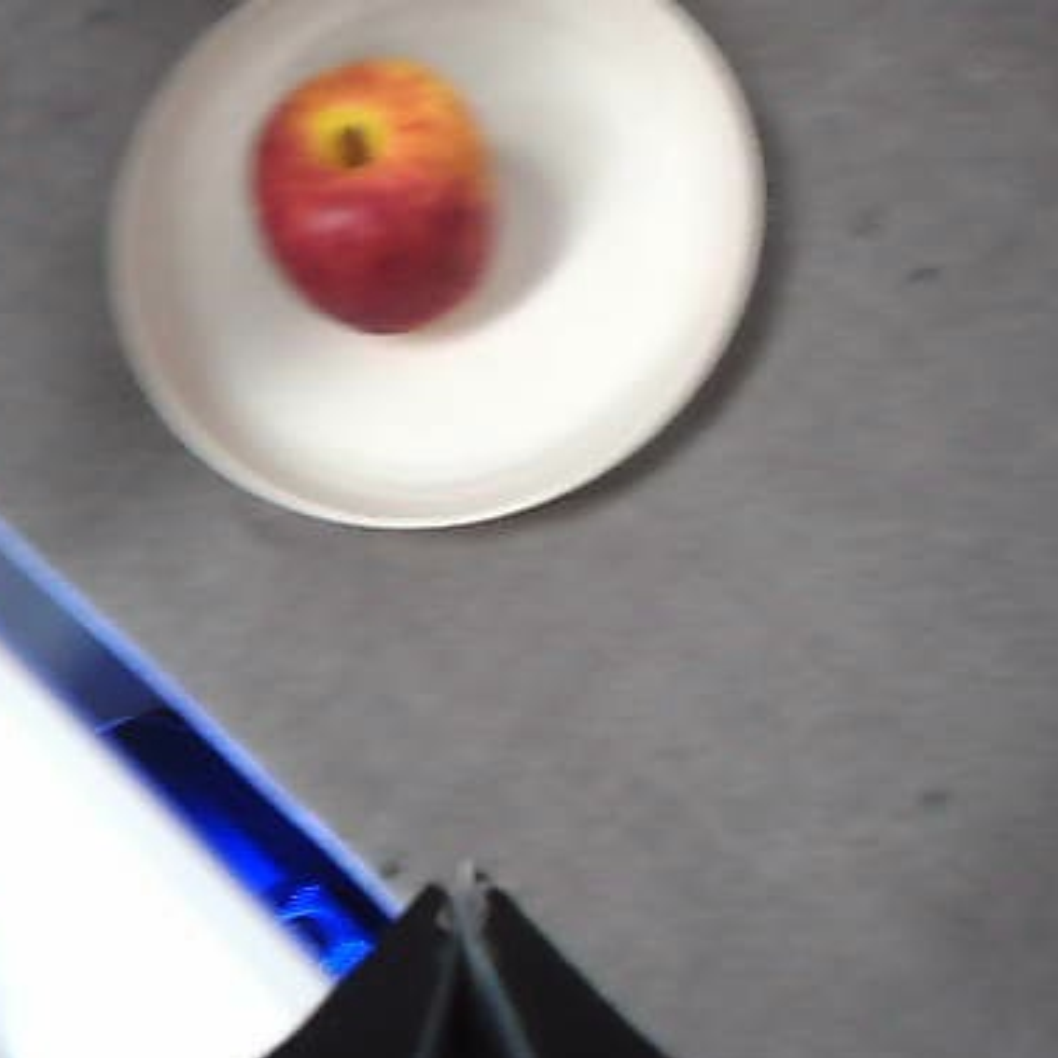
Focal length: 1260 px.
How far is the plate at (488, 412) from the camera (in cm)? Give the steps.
Real span ≈ 20.2 cm
Edges: (110, 264), (754, 264)
Span in the image = 754 - 110 = 644 px
Distance = focal length * real span / span in the image = 1260 * 20.2 / 644 = 39.5 cm
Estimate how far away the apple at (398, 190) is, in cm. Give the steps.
Real span ≈ 6.7 cm
Edges: (267, 234), (488, 161)
Span in the image = sqrt((488 - 267)^2 + (234 - 161)^2) = 233 px
Distance = focal length * real span / span in the image = 1260 * 6.7 / 233 = 36.2 cm
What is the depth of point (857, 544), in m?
0.386
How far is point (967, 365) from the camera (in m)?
0.391
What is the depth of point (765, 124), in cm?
41.3
